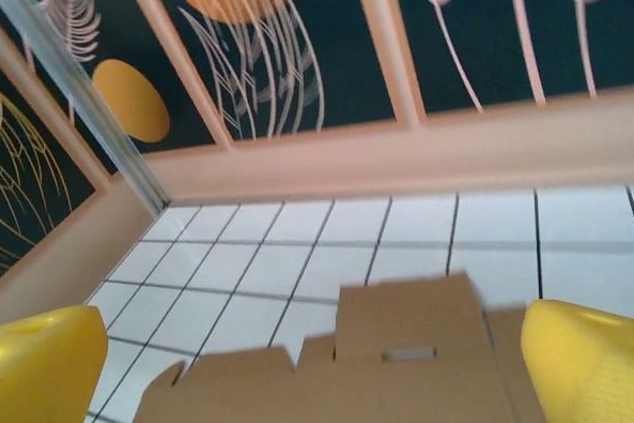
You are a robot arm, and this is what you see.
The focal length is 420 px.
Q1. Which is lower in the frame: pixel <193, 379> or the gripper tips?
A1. pixel <193, 379>

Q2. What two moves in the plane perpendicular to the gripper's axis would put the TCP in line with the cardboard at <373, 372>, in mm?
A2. 71 right and 316 down

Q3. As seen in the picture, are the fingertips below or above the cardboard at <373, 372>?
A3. above

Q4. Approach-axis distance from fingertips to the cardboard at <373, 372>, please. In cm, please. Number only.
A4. 23.5

